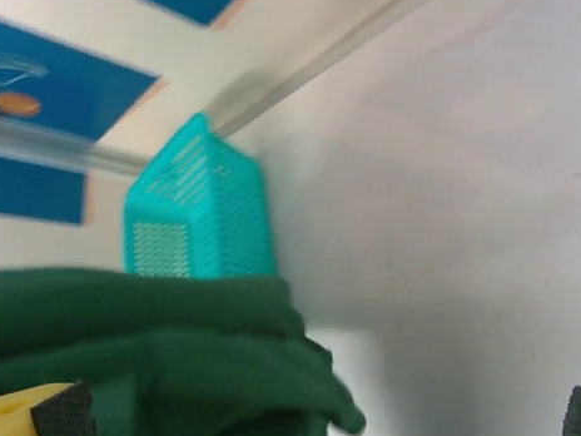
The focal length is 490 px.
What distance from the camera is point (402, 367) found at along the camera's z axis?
0.446 m

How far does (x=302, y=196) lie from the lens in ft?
1.988

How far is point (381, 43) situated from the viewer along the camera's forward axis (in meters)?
0.541

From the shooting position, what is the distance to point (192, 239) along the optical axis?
0.811m

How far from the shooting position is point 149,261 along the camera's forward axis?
2.535ft

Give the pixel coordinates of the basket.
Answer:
(199,214)

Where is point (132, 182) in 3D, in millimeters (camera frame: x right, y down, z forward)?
(-292, -65, 931)

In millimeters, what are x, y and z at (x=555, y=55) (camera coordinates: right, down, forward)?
(211, -129, 381)

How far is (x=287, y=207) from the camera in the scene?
2.052ft

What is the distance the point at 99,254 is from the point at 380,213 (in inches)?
21.64

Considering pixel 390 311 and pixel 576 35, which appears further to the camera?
pixel 390 311

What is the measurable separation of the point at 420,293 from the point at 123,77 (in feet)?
1.628

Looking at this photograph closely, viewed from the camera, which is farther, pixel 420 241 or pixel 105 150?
pixel 105 150

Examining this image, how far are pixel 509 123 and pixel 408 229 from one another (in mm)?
131

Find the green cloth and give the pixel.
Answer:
(174, 434)

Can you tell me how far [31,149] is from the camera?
829mm

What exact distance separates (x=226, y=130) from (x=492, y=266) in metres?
0.506

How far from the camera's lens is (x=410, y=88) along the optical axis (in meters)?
0.497

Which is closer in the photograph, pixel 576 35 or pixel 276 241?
pixel 576 35
